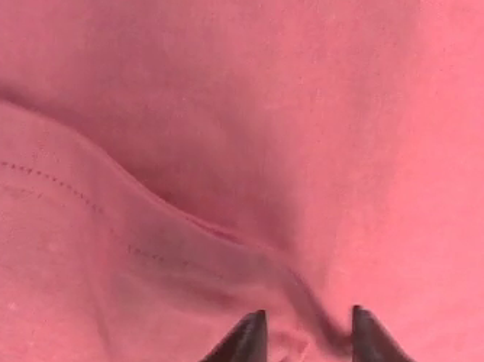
Query: How far off is the cloth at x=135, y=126 from the hand's fingertips? Roughly is fine. Write numbers in words.
Result: seven centimetres
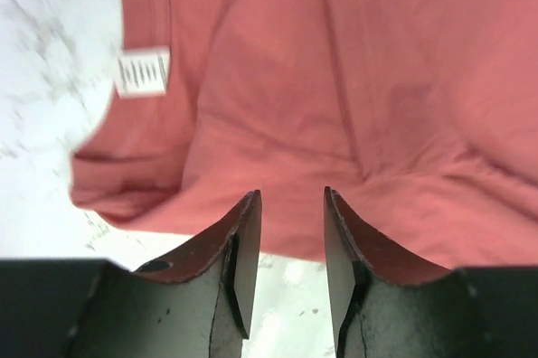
Query: How far off is the small white label from the hand's fingertips? Roughly is fine. Write numbers in words.
Result: fourteen centimetres
